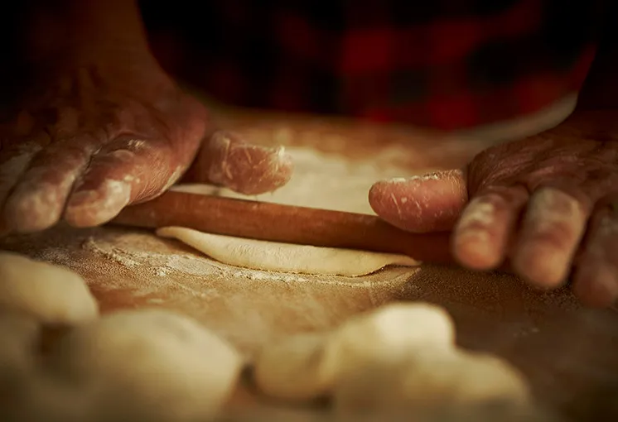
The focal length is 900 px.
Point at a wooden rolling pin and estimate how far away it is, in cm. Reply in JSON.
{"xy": [284, 226], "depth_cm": 38.9}
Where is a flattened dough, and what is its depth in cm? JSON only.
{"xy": [286, 254], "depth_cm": 37.6}
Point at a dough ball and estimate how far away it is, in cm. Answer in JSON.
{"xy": [432, 384], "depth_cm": 26.5}
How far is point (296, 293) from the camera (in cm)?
34.7
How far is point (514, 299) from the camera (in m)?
0.35
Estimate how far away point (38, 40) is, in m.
0.45
